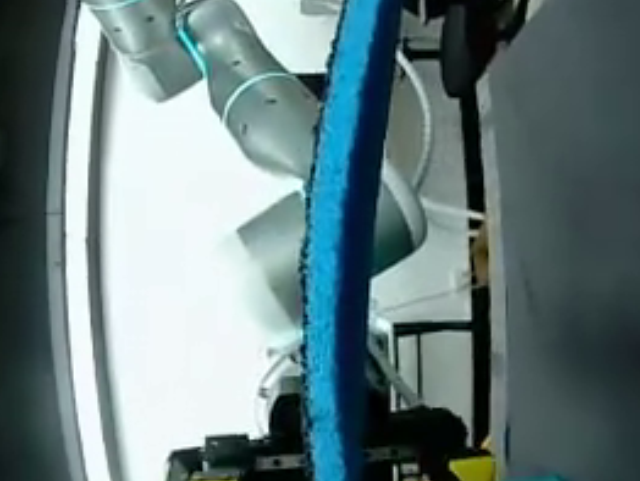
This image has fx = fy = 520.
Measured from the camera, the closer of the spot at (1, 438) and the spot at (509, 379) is the spot at (509, 379).
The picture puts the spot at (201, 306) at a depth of 3.09m.
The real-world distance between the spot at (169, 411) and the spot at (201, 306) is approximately 0.71m.
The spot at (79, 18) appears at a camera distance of 2.91m.
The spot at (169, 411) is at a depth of 3.05m.
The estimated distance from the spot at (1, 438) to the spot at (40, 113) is 2.07m.
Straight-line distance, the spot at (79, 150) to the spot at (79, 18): 0.91m.
